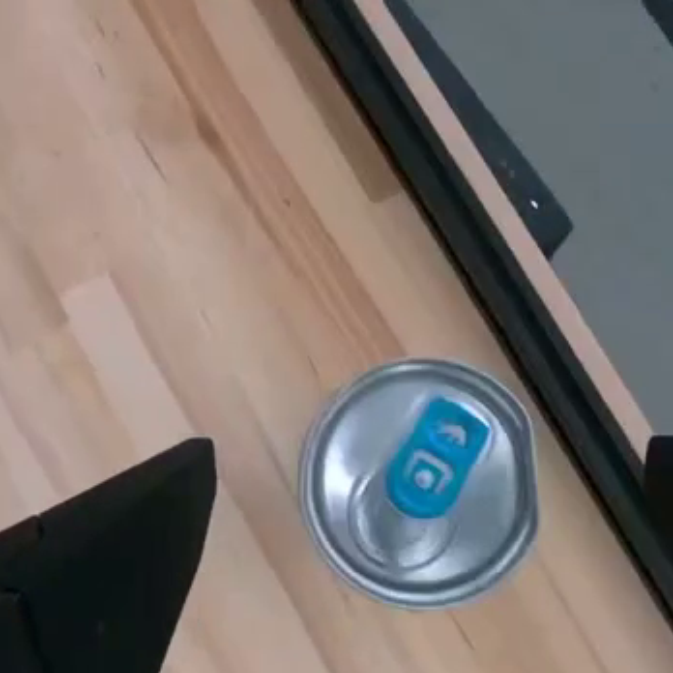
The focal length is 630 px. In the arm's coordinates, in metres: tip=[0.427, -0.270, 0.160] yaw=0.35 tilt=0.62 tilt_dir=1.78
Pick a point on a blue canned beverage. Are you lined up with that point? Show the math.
Blue canned beverage: at (418, 492)
Going straight down, the gripper lands at: (416, 468)
Error right in the image ≈ 0.000 m
Error up in the image ≈ -0.005 m
Image right, in the arm's axes = (cos(yaw), sin(yaw)) = (cos(0.35), sin(0.35)) = (0.939, 0.343)
Image up, in the arm's axes = (-sin(yaw), cos(yaw)) = (-0.343, 0.939)
Move = error right · image right + error up · image up = 0.000 · (0.939, 0.343) + (-0.005) · (-0.343, 0.939) = (0.002, -0.005) m
Goal = tip + move = (0.427, -0.270) + (0.002, -0.005) = (0.429, -0.275) m
Distance to move = √(0.002² + (-0.005)²) = 0.005 m
Lined up (within 0.02 m)? 0.005 < 0.02, so yes
